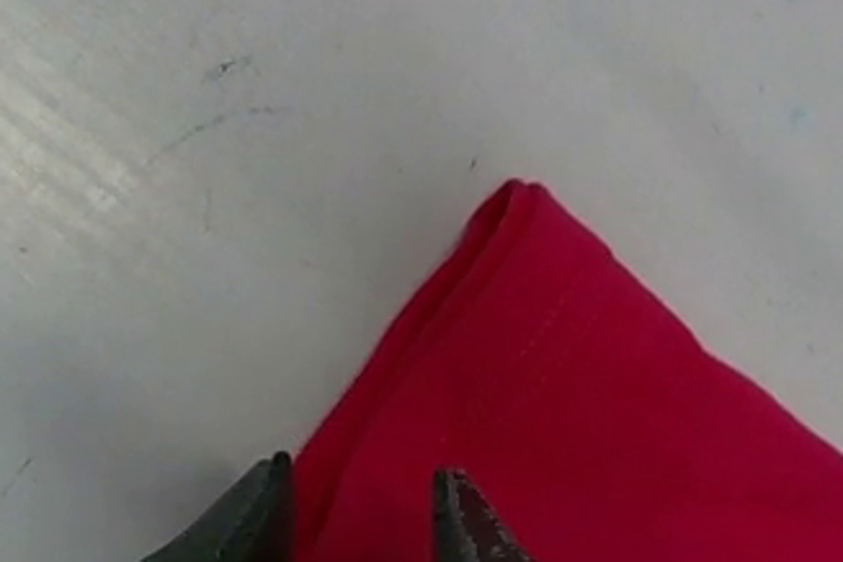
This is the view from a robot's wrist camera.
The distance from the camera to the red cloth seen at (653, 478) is 21 centimeters.
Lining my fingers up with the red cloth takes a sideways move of 6 centimeters right.
